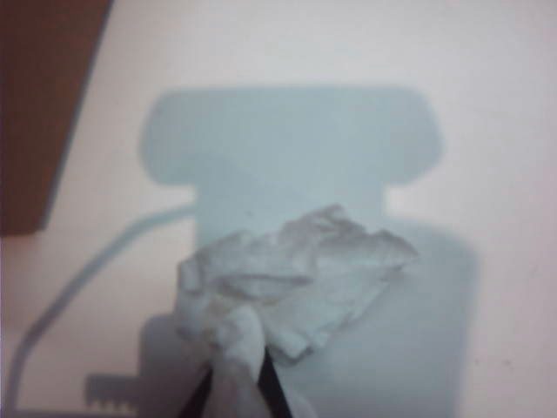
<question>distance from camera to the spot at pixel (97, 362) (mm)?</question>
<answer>~113 mm</answer>
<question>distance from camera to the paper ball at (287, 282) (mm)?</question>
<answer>~104 mm</answer>
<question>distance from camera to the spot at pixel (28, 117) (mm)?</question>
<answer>~93 mm</answer>
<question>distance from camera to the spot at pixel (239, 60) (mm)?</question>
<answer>~111 mm</answer>
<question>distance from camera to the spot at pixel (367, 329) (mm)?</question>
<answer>~107 mm</answer>
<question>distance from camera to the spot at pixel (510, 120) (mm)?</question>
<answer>~105 mm</answer>
